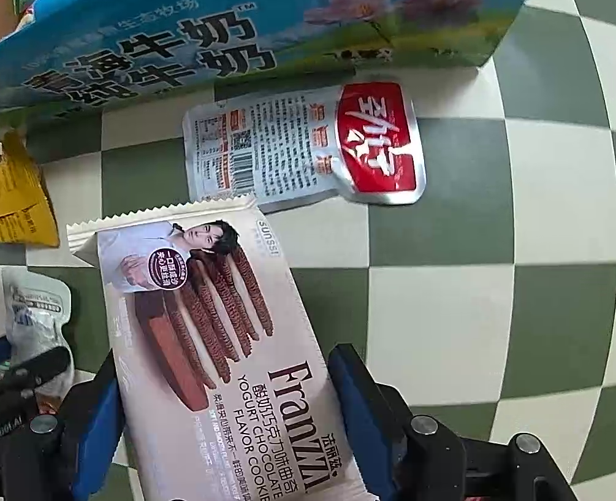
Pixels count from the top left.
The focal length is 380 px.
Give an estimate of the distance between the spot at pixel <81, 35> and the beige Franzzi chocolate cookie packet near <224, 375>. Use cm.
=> 13.9
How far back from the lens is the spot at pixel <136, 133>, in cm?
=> 20.7
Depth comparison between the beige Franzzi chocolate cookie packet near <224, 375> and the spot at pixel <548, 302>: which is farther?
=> spot at pixel <548, 302>
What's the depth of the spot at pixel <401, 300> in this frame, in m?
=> 0.193
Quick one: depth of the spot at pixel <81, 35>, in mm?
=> 113
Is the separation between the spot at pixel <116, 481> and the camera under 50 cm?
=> yes
